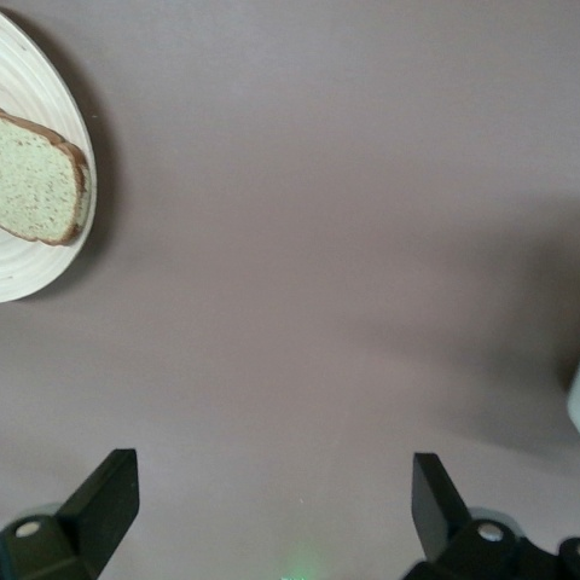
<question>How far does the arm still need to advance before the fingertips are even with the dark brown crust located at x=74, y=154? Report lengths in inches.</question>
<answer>11.4 in in the pointing direction.</answer>
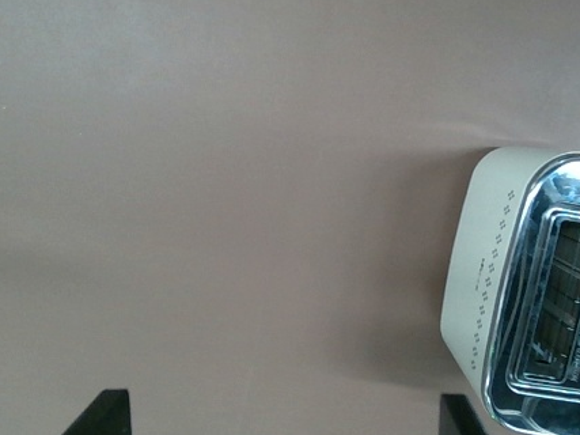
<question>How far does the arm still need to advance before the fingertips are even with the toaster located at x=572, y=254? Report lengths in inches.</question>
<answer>11.2 in in the pointing direction.</answer>
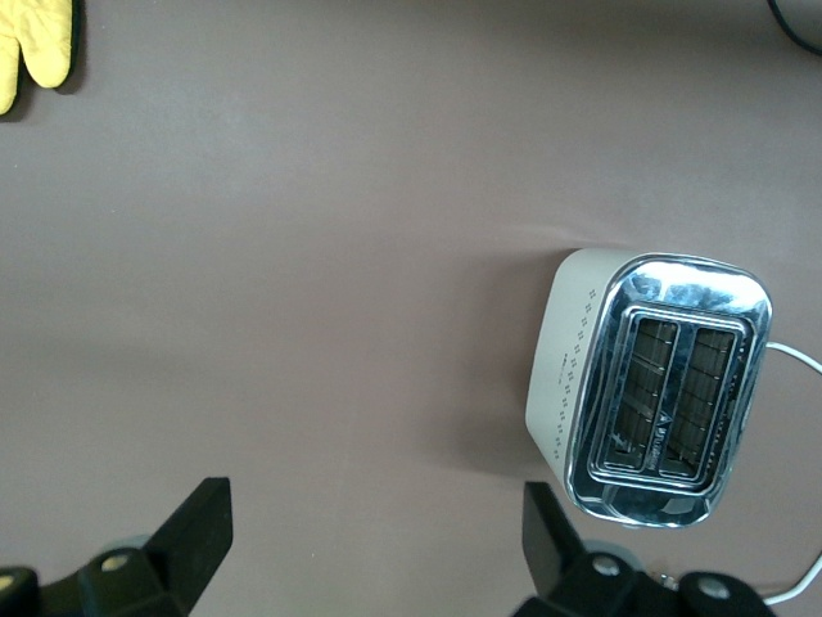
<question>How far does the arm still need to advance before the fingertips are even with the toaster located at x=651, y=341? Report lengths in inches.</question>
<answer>11.5 in in the pointing direction.</answer>
